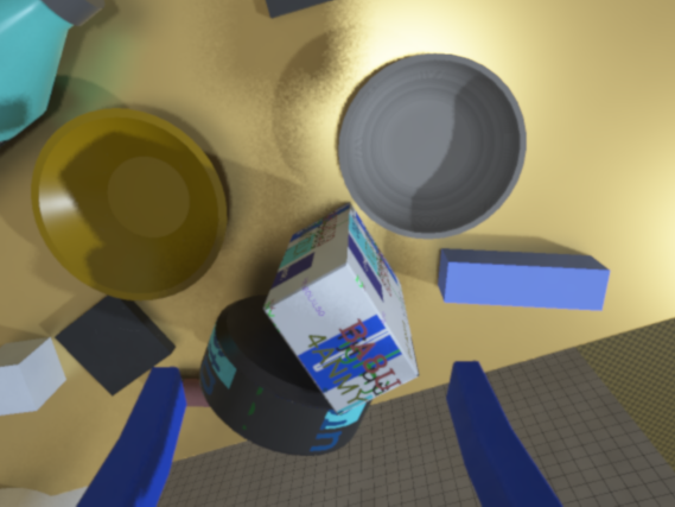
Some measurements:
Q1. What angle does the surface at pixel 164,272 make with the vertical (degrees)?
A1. roughly 42°

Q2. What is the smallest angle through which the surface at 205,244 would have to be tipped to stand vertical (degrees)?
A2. roughly 42°

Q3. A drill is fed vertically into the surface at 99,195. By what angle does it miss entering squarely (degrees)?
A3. roughly 46°

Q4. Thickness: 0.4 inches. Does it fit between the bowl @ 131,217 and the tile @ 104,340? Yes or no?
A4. yes

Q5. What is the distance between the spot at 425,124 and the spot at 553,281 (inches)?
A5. roughly 4.0 inches

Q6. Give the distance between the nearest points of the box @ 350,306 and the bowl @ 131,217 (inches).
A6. roughly 1.2 inches

